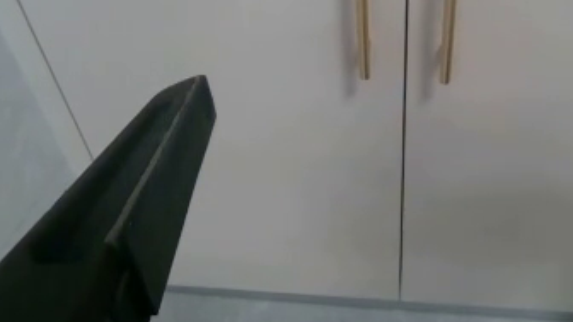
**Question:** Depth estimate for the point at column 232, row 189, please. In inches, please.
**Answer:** Around 28.8 in.

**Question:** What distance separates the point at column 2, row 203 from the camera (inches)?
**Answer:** Roughly 26.2 in.

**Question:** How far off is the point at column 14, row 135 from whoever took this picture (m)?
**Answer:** Close to 0.668 m.

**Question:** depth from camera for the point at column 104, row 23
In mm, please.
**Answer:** Close to 586 mm.

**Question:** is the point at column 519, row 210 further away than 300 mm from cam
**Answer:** Yes.

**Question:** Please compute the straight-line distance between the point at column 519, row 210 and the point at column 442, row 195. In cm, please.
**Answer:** roughly 9.9 cm

